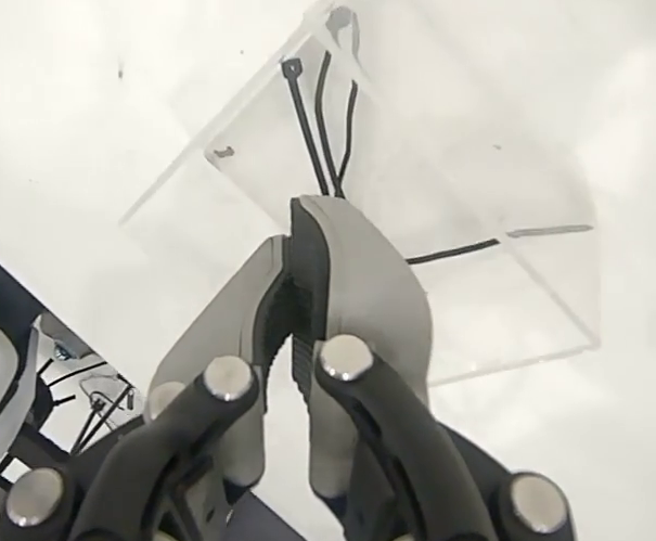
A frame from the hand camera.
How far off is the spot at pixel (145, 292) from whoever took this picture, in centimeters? 24.5 cm
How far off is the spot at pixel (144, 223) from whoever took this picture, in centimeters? 20.9 cm
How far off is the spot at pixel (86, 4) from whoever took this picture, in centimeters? 14.8 cm
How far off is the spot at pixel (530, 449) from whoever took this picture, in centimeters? 21.6 cm
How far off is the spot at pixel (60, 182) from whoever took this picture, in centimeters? 21.3 cm
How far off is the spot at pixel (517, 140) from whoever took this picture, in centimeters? 13.2 cm
